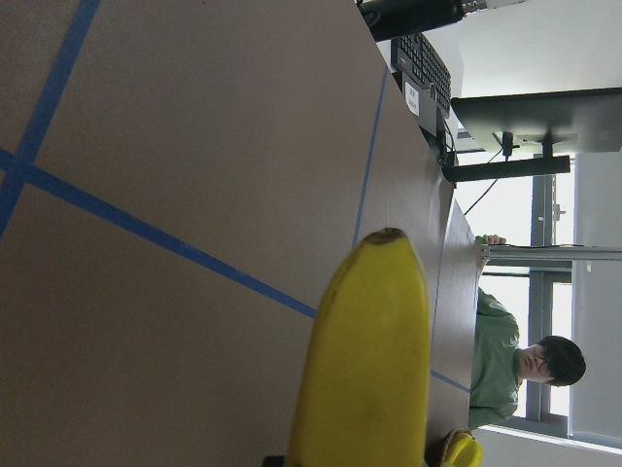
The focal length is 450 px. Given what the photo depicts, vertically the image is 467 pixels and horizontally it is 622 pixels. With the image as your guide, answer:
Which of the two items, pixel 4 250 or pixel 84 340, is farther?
pixel 84 340

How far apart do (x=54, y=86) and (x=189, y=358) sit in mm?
202

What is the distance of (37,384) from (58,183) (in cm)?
11.1

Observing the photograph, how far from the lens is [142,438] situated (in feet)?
0.988

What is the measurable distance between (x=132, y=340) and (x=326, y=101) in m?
0.340

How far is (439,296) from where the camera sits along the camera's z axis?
3.027 feet

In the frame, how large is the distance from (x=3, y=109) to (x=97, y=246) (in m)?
0.088

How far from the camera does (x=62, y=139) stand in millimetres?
255

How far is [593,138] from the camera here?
38.97 inches

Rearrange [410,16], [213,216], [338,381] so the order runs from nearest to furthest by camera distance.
[338,381] < [213,216] < [410,16]

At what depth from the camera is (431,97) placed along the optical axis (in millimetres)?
997

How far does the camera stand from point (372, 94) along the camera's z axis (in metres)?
0.629

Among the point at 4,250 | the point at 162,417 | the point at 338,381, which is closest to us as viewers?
the point at 338,381

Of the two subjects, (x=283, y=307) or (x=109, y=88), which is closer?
(x=109, y=88)

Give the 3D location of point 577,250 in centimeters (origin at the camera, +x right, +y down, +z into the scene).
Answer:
(69.2, 3.9, 116.8)

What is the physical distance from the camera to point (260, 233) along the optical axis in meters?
0.413

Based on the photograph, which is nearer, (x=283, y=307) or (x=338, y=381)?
(x=338, y=381)

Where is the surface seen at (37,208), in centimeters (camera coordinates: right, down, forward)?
(-14.8, -1.4, 24.3)

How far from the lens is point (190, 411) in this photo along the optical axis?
1.112 feet

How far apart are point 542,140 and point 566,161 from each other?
0.231ft

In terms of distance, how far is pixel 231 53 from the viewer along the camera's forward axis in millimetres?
377

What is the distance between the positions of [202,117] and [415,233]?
521 millimetres

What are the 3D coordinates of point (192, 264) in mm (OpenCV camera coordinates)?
(-89, 22, 340)
